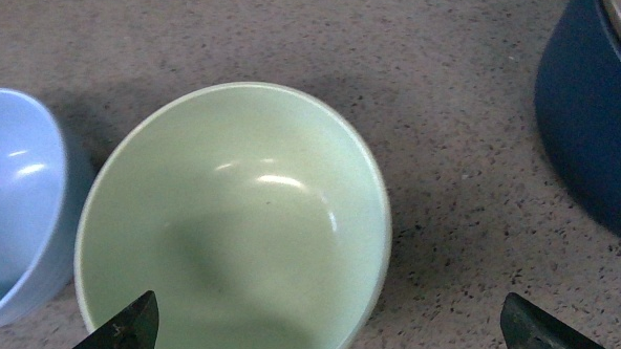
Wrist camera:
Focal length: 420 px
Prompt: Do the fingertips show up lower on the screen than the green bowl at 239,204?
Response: yes

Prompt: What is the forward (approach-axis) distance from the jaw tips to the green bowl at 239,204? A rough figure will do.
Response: roughly 12 centimetres

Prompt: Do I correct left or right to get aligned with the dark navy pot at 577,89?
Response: right

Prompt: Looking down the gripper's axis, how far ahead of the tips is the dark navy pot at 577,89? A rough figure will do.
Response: roughly 8 centimetres

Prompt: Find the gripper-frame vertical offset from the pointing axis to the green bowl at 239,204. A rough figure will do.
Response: down 4 centimetres

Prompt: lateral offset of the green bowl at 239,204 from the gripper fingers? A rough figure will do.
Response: left 3 centimetres

